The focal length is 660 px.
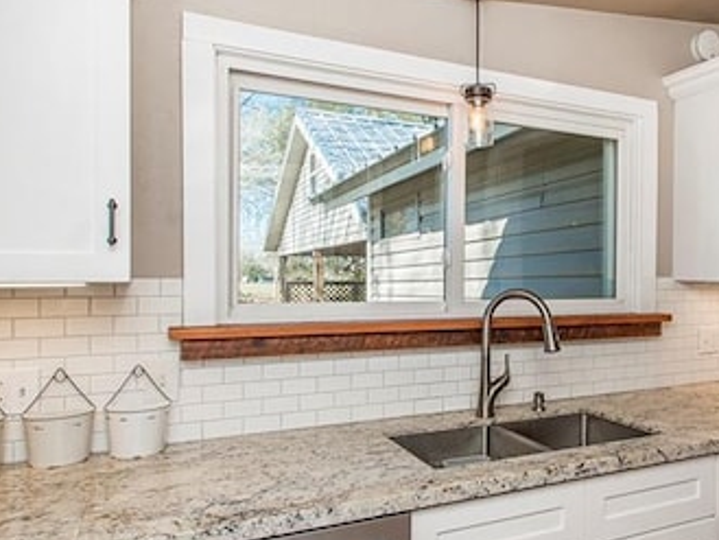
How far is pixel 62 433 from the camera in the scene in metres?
1.78

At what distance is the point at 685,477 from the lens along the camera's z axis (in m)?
1.69

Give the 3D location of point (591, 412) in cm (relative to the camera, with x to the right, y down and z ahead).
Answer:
(80, 49, 215)

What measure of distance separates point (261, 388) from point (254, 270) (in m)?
0.37

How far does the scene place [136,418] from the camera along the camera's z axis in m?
1.83

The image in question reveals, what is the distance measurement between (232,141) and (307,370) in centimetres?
74

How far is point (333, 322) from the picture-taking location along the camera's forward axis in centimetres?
216

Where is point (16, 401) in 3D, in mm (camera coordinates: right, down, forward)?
(-832, 330, 1840)

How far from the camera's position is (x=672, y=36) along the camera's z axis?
2554 mm

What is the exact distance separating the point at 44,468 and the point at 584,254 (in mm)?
1905

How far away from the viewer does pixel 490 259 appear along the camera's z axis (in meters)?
2.43

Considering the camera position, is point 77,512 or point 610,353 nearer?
point 77,512

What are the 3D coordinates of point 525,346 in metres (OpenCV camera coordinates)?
(0.60, 0.28, 2.30)

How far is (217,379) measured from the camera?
6.60 ft

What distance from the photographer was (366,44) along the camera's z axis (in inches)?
85.8

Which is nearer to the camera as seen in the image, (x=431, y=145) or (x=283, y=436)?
(x=283, y=436)

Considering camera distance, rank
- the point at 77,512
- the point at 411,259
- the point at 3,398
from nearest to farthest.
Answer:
the point at 77,512 → the point at 3,398 → the point at 411,259

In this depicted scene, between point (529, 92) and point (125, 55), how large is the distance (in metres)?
1.35

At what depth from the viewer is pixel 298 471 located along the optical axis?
1.64 metres

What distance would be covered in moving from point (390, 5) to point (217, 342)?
3.96 feet

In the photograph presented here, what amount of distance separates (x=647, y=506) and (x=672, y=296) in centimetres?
116

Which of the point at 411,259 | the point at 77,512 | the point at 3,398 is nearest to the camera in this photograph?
the point at 77,512

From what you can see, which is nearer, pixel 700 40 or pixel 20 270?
pixel 20 270
